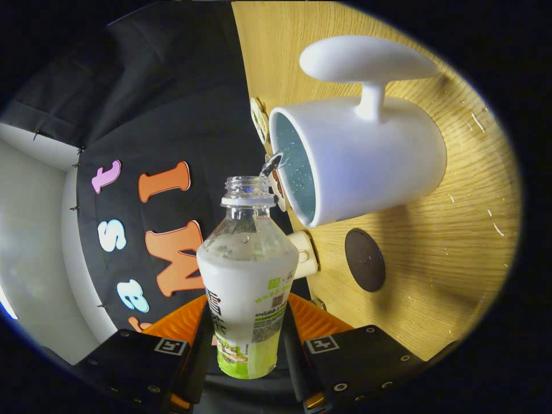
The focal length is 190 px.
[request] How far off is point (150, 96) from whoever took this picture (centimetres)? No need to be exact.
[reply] 77 centimetres
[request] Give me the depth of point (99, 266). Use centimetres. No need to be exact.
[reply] 69 centimetres
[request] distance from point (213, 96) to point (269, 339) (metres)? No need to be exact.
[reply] 1.14 metres
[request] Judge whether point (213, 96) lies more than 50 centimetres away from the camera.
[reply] yes
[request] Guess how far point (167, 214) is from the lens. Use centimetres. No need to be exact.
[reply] 72 centimetres
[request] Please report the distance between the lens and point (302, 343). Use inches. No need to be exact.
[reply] 3 inches
